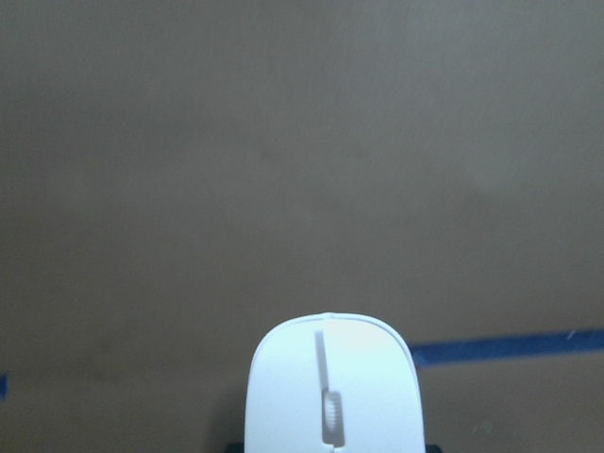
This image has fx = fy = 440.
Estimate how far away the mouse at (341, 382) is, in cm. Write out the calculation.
Physical size ≈ 5.8 cm
Edge pixels: (248, 382), (417, 382)
Apparent size = 417 - 248 = 169 px
Distance from the camera = focal length · physical size / apparent size = 440 · 5.8 / 169 = 15.1 cm
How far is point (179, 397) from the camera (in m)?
0.193
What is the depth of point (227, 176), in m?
0.199
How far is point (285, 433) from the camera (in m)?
0.143
